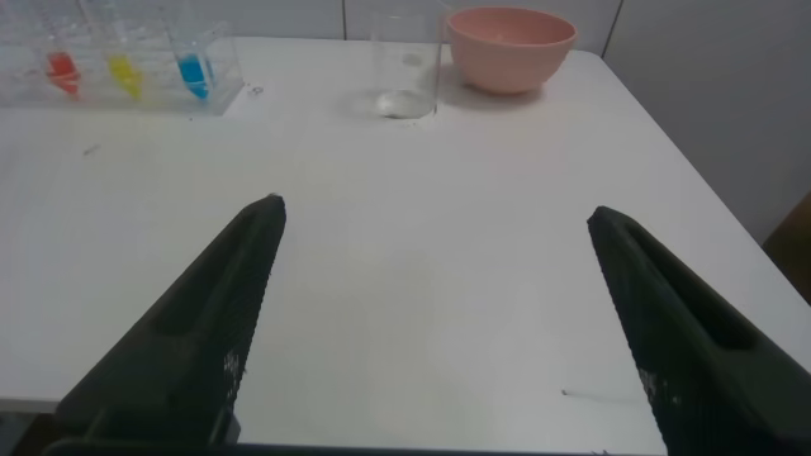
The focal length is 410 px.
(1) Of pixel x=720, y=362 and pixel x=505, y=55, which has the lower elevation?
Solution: Pixel x=505, y=55
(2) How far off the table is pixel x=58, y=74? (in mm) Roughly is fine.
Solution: 31 mm
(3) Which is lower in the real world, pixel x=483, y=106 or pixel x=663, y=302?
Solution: Pixel x=483, y=106
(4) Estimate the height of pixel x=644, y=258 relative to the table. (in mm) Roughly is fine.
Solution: 149 mm
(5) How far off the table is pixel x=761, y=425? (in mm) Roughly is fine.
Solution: 155 mm
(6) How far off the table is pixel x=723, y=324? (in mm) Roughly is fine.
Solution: 151 mm
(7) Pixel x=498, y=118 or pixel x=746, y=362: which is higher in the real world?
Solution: Pixel x=746, y=362
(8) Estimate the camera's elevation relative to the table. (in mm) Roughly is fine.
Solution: 218 mm
